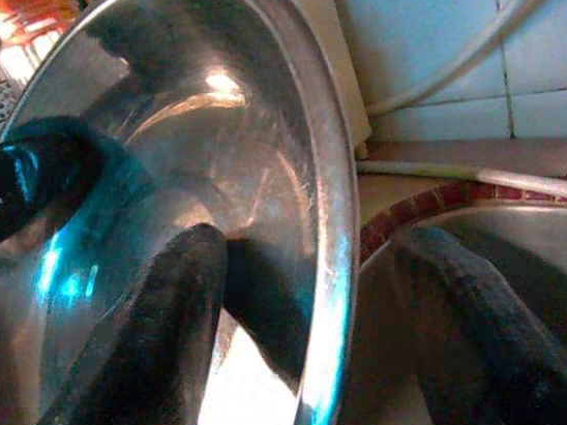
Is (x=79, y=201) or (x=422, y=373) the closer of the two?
(x=422, y=373)

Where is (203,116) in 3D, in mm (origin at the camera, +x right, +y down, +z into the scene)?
(-27, -32, 139)

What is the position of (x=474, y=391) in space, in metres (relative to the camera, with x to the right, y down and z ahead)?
(0.030, 0.028, 0.064)

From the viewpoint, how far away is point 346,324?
0.064 meters

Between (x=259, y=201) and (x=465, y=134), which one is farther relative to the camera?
(x=465, y=134)

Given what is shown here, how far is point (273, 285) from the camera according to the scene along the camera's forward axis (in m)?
0.103

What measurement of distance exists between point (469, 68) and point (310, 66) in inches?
12.61

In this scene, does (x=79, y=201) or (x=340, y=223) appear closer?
(x=340, y=223)

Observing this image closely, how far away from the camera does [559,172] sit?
284 millimetres

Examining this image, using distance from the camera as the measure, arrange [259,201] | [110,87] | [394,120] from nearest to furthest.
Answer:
1. [259,201]
2. [110,87]
3. [394,120]

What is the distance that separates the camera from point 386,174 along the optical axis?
1.237 ft

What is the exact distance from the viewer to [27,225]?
0.524ft

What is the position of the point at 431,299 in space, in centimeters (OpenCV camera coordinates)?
(2.8, 1.6, 7.7)

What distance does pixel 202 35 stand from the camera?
4.69 inches

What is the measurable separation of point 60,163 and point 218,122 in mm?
62

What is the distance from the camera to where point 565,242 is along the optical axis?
0.873 feet

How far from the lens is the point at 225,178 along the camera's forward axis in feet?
0.416

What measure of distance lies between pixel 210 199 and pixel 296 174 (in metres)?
0.038

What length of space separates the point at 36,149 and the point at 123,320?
0.109m

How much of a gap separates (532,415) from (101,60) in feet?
0.505

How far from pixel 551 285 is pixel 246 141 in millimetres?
265

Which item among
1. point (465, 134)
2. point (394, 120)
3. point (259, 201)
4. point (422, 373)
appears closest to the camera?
point (422, 373)

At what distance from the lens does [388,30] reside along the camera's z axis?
383mm
